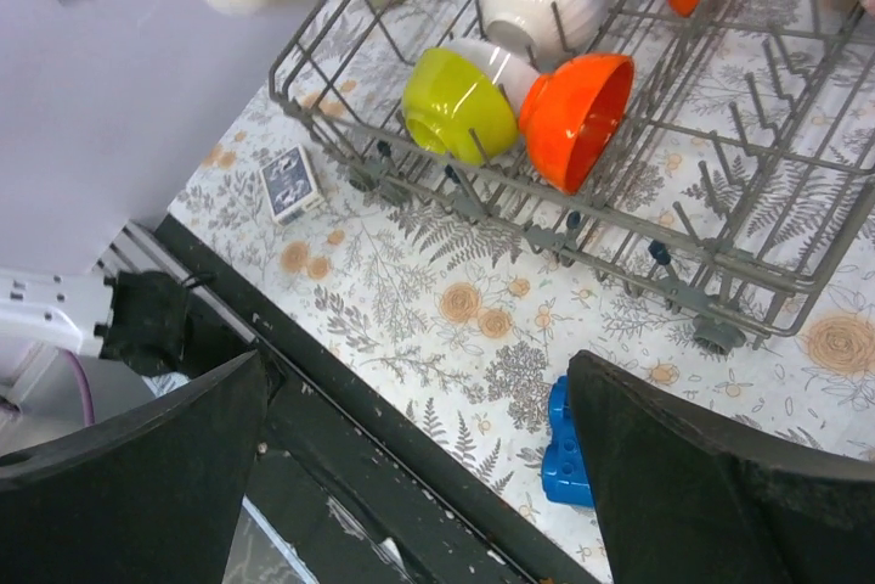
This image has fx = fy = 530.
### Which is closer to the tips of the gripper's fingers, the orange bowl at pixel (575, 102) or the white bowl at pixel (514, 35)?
The orange bowl

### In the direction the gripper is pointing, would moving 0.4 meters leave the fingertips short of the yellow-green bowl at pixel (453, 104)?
No

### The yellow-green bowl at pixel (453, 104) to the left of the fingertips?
No

